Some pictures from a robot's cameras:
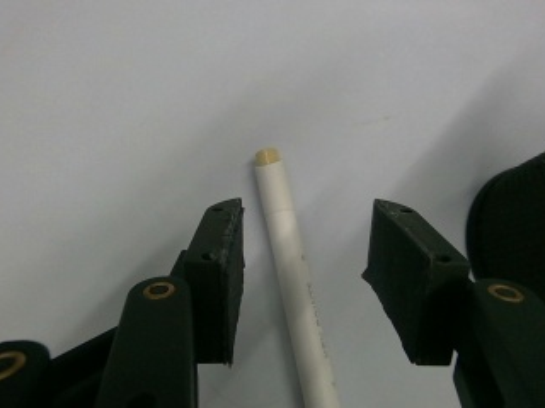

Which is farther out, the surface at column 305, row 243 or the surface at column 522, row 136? the surface at column 522, row 136
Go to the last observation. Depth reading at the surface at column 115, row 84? 17.5 cm
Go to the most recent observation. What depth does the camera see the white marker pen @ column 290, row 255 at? 15.1 cm
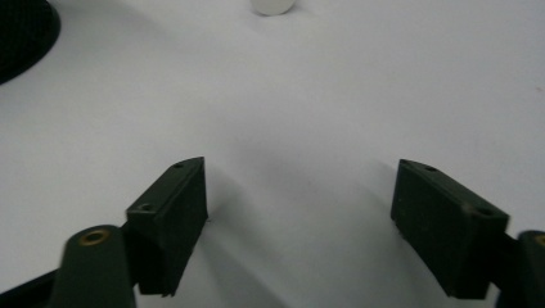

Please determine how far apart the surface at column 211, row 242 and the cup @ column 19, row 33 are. 14.7 cm
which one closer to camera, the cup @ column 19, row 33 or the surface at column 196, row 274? the surface at column 196, row 274
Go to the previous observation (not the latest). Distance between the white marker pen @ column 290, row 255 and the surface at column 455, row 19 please 16.5 cm
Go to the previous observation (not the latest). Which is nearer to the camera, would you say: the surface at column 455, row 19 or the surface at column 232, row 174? the surface at column 232, row 174
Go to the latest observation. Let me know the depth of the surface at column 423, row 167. 8.1 cm
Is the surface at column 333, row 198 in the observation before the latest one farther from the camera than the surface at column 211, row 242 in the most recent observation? yes
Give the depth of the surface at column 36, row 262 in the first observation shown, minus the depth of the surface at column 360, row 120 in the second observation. 2.2 cm
